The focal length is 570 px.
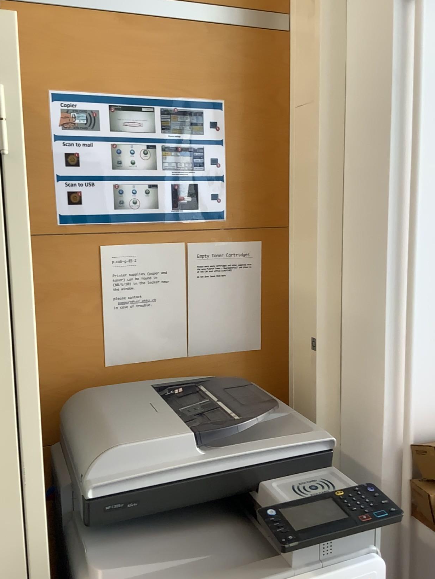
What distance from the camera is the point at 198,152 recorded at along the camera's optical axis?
140 cm

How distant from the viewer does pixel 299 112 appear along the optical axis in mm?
1291

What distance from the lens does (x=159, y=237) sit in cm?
139

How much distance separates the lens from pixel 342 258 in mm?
1320

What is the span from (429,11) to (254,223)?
626 mm

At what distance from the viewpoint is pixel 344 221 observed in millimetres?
1298

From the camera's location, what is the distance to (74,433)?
3.51 ft

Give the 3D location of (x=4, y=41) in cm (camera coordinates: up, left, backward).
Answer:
(33, 28, -74)

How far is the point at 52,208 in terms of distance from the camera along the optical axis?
128 cm

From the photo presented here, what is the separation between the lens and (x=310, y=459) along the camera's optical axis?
3.60 ft

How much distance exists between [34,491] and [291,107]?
0.96 meters

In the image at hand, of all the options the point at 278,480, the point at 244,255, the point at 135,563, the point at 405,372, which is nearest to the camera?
the point at 135,563

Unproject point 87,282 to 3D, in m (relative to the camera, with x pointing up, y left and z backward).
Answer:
(0.02, 0.31, -1.34)

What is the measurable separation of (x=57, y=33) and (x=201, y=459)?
95 centimetres

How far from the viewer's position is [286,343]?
1.45 m

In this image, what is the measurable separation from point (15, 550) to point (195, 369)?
70cm

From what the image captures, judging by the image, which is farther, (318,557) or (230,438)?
(230,438)

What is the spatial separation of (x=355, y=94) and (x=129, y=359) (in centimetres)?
82

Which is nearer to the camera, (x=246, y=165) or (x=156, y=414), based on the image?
(x=156, y=414)

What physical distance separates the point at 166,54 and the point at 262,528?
3.47ft

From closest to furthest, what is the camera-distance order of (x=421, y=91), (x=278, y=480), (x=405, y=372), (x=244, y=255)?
(x=278, y=480) < (x=421, y=91) < (x=405, y=372) < (x=244, y=255)

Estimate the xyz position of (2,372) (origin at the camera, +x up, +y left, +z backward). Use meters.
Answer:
(-0.12, 0.30, -0.81)

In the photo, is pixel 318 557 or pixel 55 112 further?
pixel 55 112
